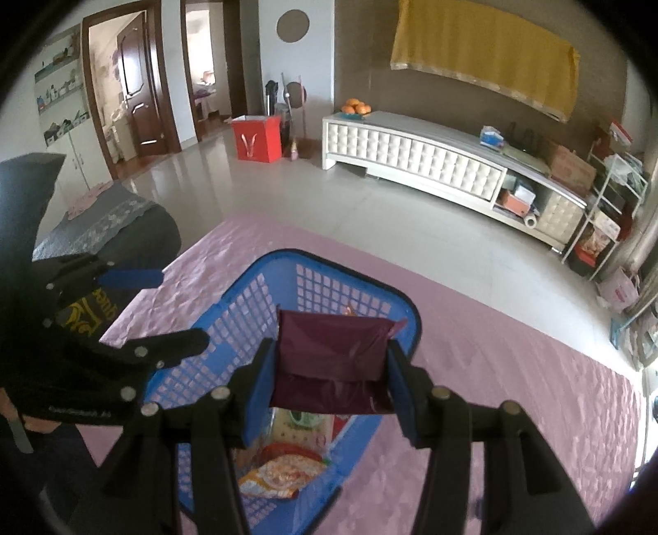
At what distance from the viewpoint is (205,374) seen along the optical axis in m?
0.23

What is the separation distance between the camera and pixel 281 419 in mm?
202

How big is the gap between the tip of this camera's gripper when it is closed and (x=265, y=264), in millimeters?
146

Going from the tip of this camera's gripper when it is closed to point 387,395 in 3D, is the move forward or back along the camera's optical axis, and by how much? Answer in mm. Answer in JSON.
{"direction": "back", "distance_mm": 30}

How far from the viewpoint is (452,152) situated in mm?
1093

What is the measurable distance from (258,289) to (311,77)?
1.82 meters

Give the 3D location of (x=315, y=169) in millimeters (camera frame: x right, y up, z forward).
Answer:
(-100, 733, 1571)

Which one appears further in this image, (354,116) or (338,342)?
(354,116)

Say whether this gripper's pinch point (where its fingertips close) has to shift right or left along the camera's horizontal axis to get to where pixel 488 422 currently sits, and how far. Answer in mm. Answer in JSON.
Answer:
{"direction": "right", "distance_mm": 50}

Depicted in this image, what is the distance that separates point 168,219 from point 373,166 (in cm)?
118.0

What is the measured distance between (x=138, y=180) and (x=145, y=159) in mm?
750

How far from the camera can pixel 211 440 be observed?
0.05 m

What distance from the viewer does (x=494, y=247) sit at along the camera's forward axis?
3.624 ft

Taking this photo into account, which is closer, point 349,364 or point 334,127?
point 349,364

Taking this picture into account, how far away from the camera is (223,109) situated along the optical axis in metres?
2.62

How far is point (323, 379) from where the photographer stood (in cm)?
10.5

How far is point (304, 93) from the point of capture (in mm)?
1469

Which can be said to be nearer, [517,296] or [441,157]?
[517,296]

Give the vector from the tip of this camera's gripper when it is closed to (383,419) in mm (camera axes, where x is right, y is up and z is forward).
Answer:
(58, -122, 119)

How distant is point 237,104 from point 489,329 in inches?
133.47

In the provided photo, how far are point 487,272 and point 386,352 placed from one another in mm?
1140

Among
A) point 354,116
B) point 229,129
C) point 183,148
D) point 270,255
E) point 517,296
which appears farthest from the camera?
point 229,129

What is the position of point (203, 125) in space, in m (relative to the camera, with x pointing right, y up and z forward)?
(-1.790, 2.162, 2.722)

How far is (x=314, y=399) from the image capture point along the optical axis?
0.10 metres

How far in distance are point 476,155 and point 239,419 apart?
1.41 metres

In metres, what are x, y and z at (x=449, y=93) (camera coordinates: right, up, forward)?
(0.717, 1.115, 1.080)

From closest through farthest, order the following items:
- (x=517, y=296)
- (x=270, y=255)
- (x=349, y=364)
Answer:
(x=349, y=364) < (x=270, y=255) < (x=517, y=296)
